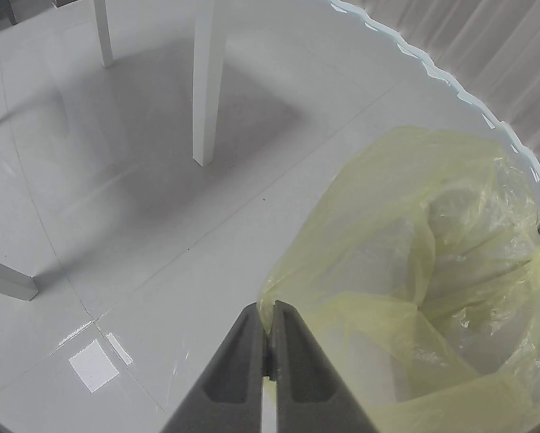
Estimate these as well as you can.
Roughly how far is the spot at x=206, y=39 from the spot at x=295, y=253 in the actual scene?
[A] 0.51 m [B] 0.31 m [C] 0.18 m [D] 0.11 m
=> [B]
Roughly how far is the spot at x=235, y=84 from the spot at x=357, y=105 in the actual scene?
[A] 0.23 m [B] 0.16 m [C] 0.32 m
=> [C]
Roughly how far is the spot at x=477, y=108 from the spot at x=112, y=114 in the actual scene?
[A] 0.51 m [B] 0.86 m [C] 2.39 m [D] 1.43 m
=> [D]
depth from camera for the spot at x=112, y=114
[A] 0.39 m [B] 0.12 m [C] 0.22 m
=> [A]
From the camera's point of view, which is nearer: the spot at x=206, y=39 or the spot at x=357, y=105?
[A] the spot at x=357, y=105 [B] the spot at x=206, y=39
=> [B]
